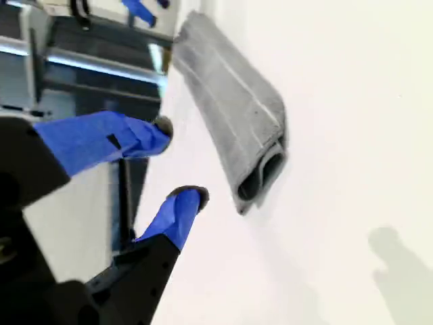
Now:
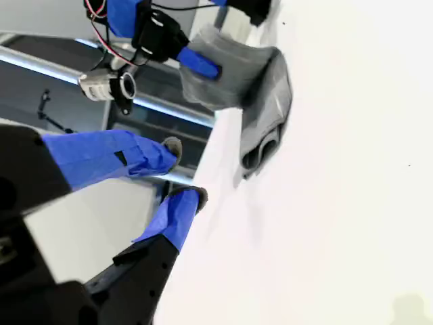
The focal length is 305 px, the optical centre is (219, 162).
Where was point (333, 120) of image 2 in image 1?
[321, 71]
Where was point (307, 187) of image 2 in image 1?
[300, 142]
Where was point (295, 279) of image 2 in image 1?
[297, 232]
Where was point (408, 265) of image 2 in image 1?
[417, 204]
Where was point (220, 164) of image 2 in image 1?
[197, 130]
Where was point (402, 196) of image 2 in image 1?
[405, 139]
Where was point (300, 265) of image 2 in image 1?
[302, 218]
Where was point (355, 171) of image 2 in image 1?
[352, 121]
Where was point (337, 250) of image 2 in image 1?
[340, 199]
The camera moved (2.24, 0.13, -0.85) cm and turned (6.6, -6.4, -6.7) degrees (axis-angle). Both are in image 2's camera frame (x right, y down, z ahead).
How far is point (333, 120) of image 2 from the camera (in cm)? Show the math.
Same point in image 1: (321, 71)
Lens distortion: small
Corrected for the turn = (321, 71) rotated by (-6.6, 6.4, 6.7) degrees = (366, 119)
Parallax in x = 366 − 333 = 33 px
Pixels from centre = 366 − 219 = 147 px
Depth = (focal length × move right − pixels from centre × move ahead) ÷ parallax = (305 × 2.24 − 147 × (-0.85)) ÷ 33 = (683.2 − (-124.95)) ÷ 33 = 808.15 ÷ 33 = 24.5 cm
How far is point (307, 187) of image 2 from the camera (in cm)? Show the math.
Same point in image 1: (300, 142)
Lens distortion: small
Corrected for the turn = (300, 142) rotated by (-6.6, 6.4, 6.7) degrees = (338, 189)
Parallax in x = 338 − 307 = 31 px
Pixels from centre = 338 − 219 = 119 px
Depth = (focal length × move right − pixels from centre × move ahead) ÷ parallax = (305 × 2.24 − 119 × (-0.85)) ÷ 31 = (683.2 − (-101.15)) ÷ 31 = 784.35 ÷ 31 = 25.3 cm
